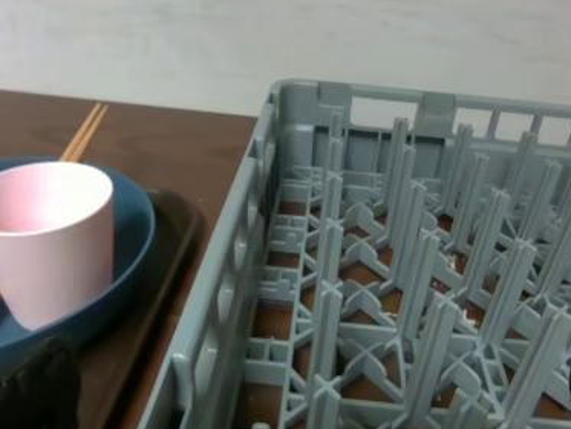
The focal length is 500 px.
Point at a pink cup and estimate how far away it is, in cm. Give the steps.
Location: (37, 215)
Opposite edges: (18, 167), (88, 301)
Apparent size = sqrt((88 - 18)^2 + (301 - 167)^2) = 151 px
Actual size: about 9.0 cm
Depth = focal length * actual size / apparent size = 500 * 9.0 / 151 = 29.8 cm
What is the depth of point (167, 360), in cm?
17.4
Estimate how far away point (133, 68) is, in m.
0.588
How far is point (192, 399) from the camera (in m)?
0.182
